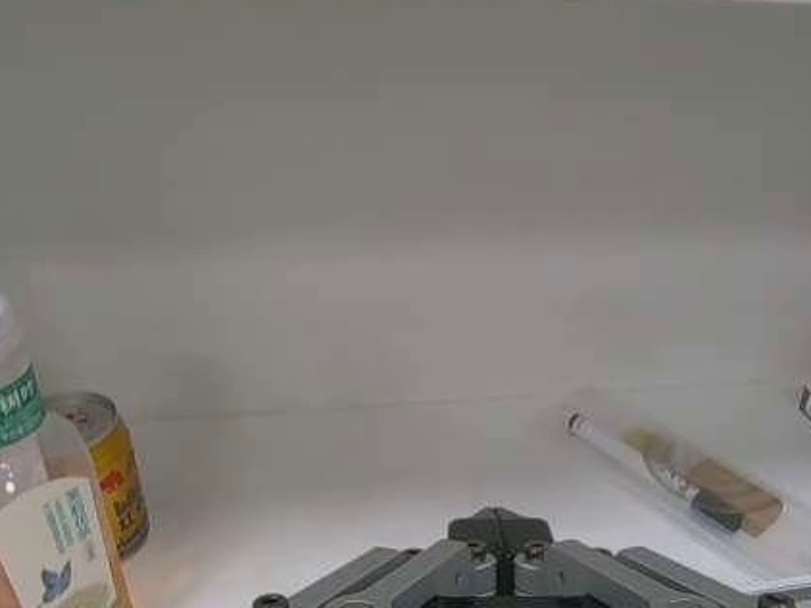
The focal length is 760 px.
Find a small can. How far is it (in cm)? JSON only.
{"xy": [95, 414], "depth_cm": 43.0}
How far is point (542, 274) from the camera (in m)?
0.561
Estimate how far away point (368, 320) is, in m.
0.556
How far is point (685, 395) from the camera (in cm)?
63.4
